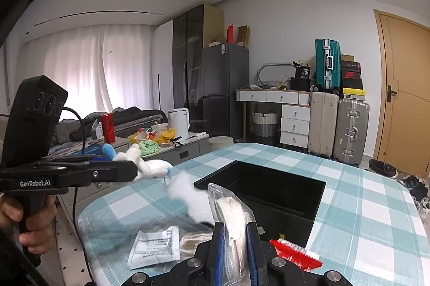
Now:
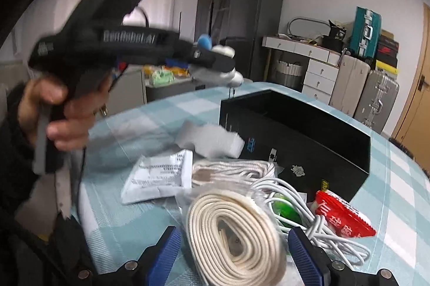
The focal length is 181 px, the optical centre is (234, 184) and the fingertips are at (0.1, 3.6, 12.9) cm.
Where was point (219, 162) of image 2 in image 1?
[201, 234]
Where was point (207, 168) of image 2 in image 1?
[192, 239]
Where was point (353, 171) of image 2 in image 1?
[302, 222]
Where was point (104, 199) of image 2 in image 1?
[115, 267]
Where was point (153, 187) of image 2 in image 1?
[152, 256]
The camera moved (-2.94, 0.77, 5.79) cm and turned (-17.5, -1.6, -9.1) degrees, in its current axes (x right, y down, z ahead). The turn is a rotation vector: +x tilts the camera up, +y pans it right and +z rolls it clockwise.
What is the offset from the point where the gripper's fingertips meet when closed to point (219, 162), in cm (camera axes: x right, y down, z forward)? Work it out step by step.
Match in image 1: (201, 234)
Lens distortion: too large to triangulate
Depth ≈ 18.5 cm
Right of the camera = (x − centre x) × depth / focal length = (219 − 234) × 18.5 / 181 = -1.5 cm
Down from the camera = (y − centre y) × depth / focal length = (162 − 184) × 18.5 / 181 = -2.2 cm
From the fingertips = (right, down, depth) − fingertips = (-1.5, -2.2, 18.5) − (0.1, 3.6, 12.9) = (-1.6, -5.8, 5.6) cm
Between the fingers? no
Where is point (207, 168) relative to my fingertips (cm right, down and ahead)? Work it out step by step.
Match in image 1: (192, 239)
Lens distortion: too large to triangulate
Depth ≈ 17.8 cm
Right of the camera = (x − centre x) × depth / focal length = (207 − 234) × 17.8 / 181 = -2.7 cm
Down from the camera = (y − centre y) × depth / focal length = (168 − 184) × 17.8 / 181 = -1.6 cm
From the fingertips = (right, down, depth) − fingertips = (-2.7, -1.6, 17.8) − (0.1, 3.6, 12.9) = (-2.8, -5.2, 4.9) cm
Between the fingers? no
